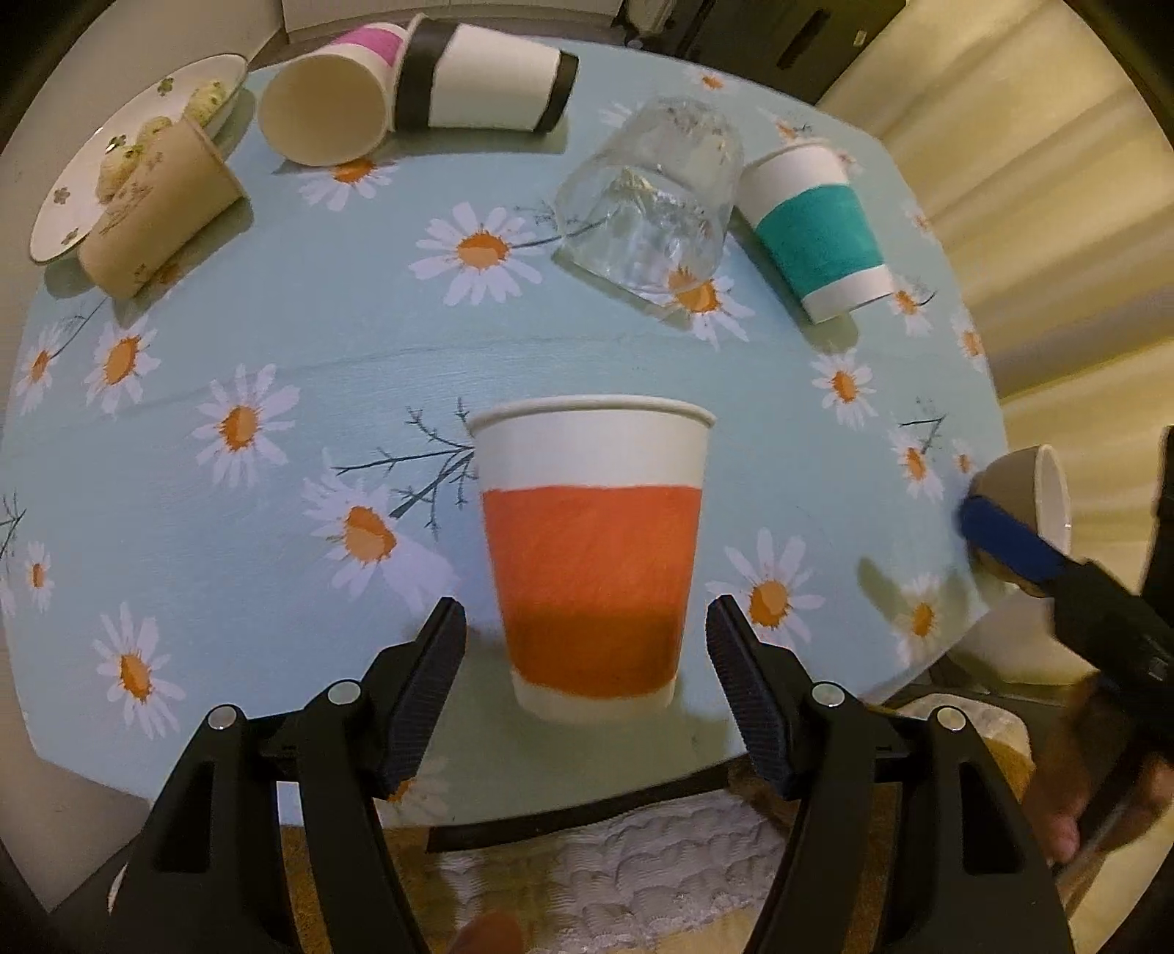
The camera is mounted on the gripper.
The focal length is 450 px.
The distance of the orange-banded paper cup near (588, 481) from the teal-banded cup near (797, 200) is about 18.9 cm.
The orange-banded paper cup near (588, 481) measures 5.8 cm across.
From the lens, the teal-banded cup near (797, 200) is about 17.7 cm away.
